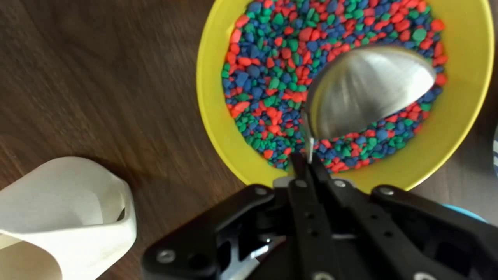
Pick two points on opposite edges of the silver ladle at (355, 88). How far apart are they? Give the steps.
Physical size: about 3.4 cm
Opposite edges: (337, 58), (374, 121)
Size in pixels = sqrt((374 - 337)^2 + (121 - 58)^2) = 73 px
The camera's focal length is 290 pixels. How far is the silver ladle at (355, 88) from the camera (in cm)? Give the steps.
Depth = focal length * physical size / size in pixels = 290 * 3.4 / 73 = 13.5 cm
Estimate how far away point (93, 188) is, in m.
0.22
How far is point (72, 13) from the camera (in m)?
0.21
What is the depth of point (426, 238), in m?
0.11
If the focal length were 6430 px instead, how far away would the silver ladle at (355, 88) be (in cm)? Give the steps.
Depth = focal length * physical size / size in pixels = 6430 * 3.4 / 73 = 299.5 cm
